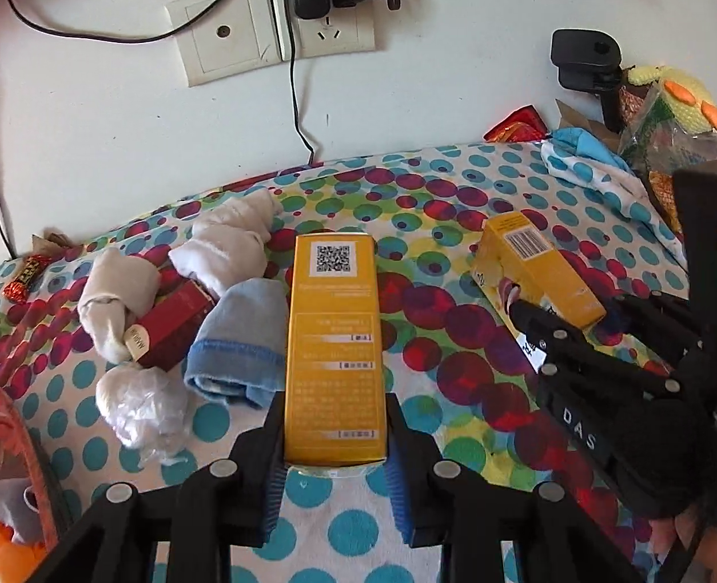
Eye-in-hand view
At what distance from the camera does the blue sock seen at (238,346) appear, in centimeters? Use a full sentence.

The distance from the camera to the blue sock seen at (238,346) is 16.2 cm.

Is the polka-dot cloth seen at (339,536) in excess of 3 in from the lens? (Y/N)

Y.

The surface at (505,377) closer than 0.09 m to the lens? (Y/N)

N.

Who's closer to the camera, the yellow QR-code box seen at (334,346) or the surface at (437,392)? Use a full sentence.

Looking at the yellow QR-code box seen at (334,346) and the surface at (437,392), the camera sits closer to the yellow QR-code box seen at (334,346).

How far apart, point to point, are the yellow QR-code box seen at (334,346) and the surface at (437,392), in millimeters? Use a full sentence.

The surface at (437,392) lies at a distance from the yellow QR-code box seen at (334,346) of about 98 mm.

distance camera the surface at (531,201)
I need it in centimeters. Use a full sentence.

In this image, the depth of the surface at (531,201) is roughly 28.8 cm.

